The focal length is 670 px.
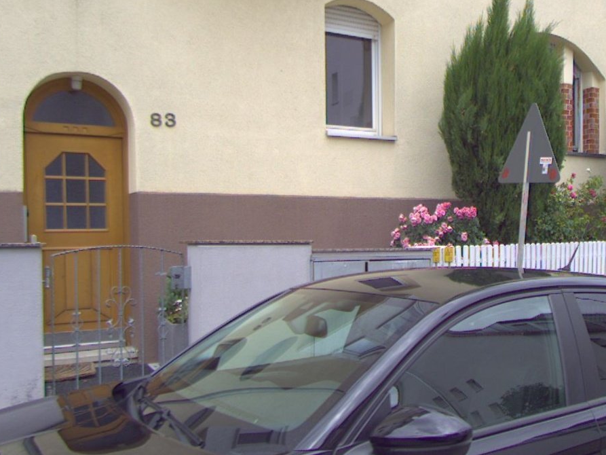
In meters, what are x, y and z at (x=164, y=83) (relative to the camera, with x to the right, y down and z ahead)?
(-1.41, -1.42, 7.14)

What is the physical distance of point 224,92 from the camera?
24.3ft

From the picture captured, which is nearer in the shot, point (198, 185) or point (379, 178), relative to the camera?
point (198, 185)

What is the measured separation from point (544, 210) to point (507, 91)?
1.45 meters

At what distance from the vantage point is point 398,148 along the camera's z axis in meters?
8.48

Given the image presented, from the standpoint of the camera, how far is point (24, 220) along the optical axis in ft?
22.6

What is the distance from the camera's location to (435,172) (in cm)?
874

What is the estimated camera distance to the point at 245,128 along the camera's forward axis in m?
7.50

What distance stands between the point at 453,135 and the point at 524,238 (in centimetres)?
160

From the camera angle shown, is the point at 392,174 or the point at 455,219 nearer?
the point at 455,219

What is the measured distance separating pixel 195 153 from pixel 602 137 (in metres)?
6.53

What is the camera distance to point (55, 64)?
6.69 m

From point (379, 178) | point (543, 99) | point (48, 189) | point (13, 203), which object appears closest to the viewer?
point (13, 203)

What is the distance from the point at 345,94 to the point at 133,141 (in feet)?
13.2

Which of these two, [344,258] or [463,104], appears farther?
[463,104]

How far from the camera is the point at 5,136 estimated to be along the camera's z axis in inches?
256

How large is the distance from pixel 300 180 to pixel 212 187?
107 cm

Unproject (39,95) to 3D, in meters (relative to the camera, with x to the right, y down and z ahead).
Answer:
(-2.61, -1.27, 7.02)

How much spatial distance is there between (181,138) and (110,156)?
2.50 ft

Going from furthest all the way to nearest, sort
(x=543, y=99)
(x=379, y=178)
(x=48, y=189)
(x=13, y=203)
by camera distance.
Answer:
1. (x=379, y=178)
2. (x=543, y=99)
3. (x=48, y=189)
4. (x=13, y=203)

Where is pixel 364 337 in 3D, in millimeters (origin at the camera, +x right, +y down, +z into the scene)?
(326, 548, 3430)

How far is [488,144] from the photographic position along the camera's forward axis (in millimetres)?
7632

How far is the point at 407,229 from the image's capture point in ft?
24.8
